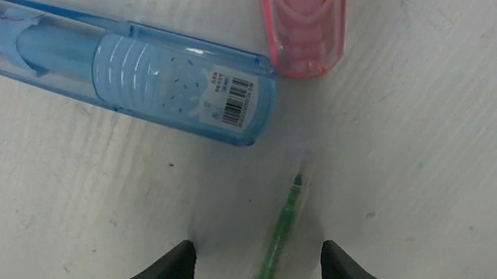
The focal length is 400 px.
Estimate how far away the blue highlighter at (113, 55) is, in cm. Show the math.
Physical span ≈ 2.4 cm
Endpoints: (100, 106), (123, 21)
Span in pixels = sqrt((123 - 100)^2 + (106 - 21)^2) = 88 px
Distance = focal length * physical span / span in pixels = 400 * 2.4 / 88 = 10.9 cm
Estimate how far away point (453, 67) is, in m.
0.124
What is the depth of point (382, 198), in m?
0.146
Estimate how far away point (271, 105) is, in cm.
11.5
